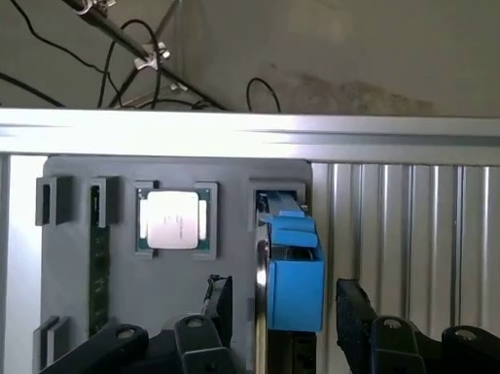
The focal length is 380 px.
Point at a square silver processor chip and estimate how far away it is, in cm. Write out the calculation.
Location: (168, 213)
Edge pixels: (139, 220), (198, 220)
Size in the image = 198 − 139 = 59 px
True size ≈ 4.4 cm
Distance from the camera = focal length × true size / size in the image = 380 × 4.4 / 59 = 28.3 cm
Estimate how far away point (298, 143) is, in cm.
30.1
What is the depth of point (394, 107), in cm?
115.5
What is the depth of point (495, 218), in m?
0.30
